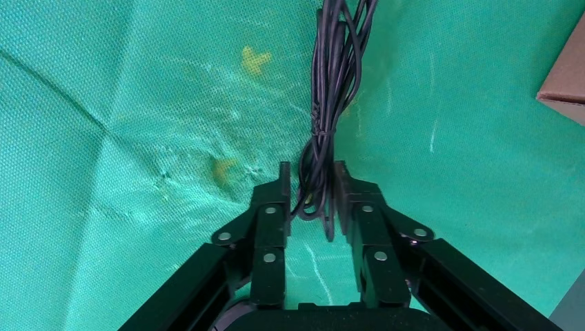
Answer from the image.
Does the camera see pixel [124, 192] from a shorter distance than pixel [536, 253]?
Answer: Yes.
Pixel [87, 61] from pixel [144, 218], distance? I need it in cm. Leave out the unit.
Answer: 8.3
From where this photo was taken, how far away is pixel [144, 218]? I need it in cm. Leave out the unit.
Answer: 16.5
How far apart are pixel [210, 188] and pixel [267, 47] in real space, point to point? I need it in cm. Leave out the unit.
Answer: 8.2
Estimate how far from the lens pixel [258, 80] is. I need it in cm. Leave out the unit.
Answer: 15.5
From where the camera stands, is pixel [210, 188] or pixel [87, 61] closer?
Answer: pixel [87, 61]
